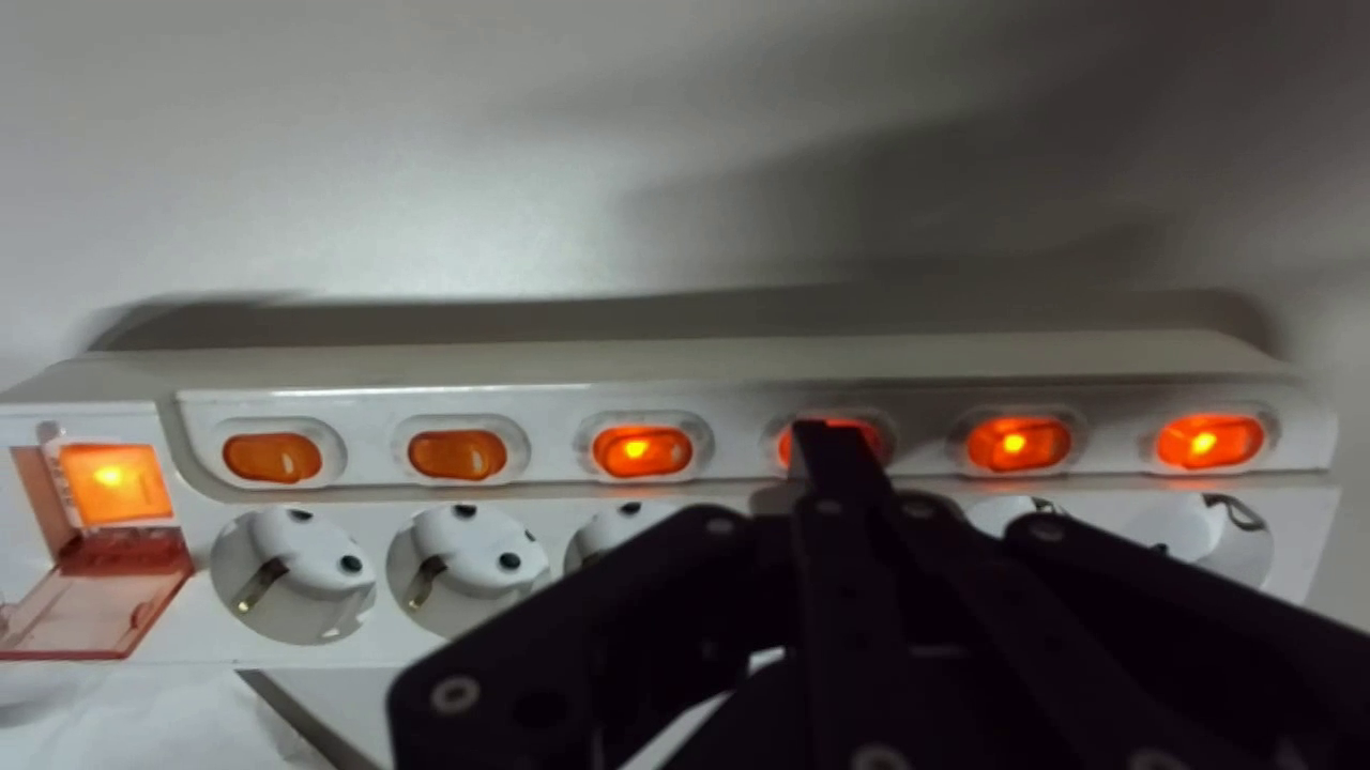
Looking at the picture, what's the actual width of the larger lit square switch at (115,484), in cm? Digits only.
2.3
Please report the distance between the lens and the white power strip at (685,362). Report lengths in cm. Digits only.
18.3
